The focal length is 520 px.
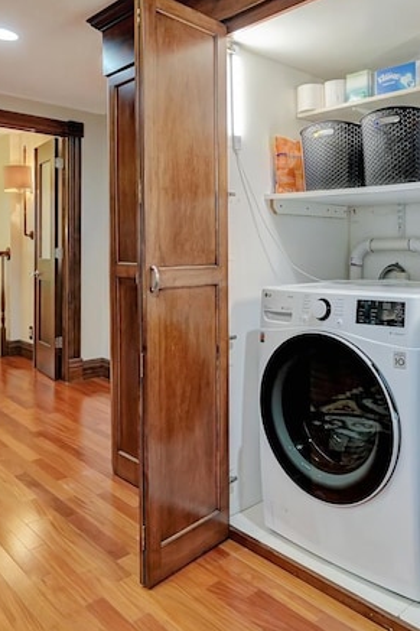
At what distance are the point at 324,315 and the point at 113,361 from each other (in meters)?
1.49

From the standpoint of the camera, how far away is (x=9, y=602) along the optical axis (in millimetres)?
1912

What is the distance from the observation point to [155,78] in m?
1.73

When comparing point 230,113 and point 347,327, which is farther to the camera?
point 230,113

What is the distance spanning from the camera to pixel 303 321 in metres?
1.85

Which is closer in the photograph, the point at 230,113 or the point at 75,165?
the point at 230,113

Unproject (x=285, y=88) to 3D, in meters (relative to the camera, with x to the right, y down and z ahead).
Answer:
(0.37, -1.08, 2.37)

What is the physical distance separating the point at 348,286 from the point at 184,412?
0.81 metres

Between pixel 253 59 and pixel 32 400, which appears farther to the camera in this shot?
pixel 32 400

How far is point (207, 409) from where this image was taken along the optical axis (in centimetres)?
206

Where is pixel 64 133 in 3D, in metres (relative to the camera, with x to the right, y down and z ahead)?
(-1.18, -1.55, 4.50)

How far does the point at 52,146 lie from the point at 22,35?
1813 millimetres

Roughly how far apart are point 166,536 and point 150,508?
0.48 ft

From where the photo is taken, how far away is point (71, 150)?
15.0ft

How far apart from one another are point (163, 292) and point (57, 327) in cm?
316

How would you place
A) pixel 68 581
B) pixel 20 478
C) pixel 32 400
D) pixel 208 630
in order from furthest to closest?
pixel 32 400 → pixel 20 478 → pixel 68 581 → pixel 208 630

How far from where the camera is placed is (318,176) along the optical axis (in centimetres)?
213

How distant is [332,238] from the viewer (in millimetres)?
2560

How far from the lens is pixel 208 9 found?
1.93 m

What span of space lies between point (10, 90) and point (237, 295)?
288cm

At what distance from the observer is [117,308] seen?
282 cm

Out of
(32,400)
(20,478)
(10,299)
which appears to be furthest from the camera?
(10,299)

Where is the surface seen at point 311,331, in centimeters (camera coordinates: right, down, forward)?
(37, 5, 182)
